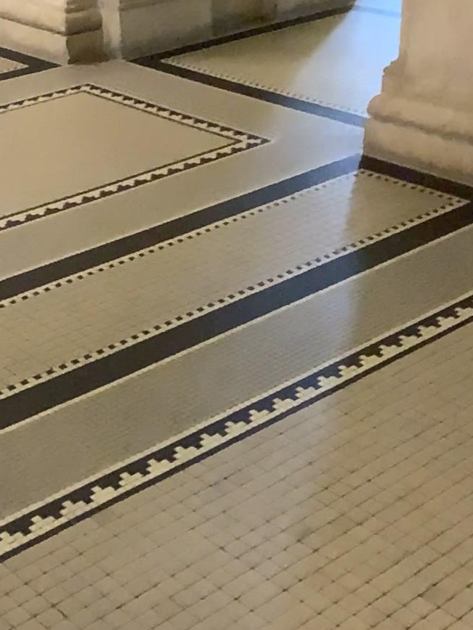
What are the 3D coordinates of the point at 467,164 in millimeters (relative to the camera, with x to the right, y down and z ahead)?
(804, -524, 4123)

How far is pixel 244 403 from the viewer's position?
280 centimetres

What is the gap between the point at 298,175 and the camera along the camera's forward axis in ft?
14.0

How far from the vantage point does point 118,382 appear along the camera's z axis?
2.90 m

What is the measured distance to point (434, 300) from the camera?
332 cm

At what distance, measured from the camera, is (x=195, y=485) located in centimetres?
249

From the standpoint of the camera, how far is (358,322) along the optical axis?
320 centimetres

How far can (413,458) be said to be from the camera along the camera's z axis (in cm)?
259

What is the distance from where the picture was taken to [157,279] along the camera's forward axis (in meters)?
3.47

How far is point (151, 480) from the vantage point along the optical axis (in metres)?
2.51
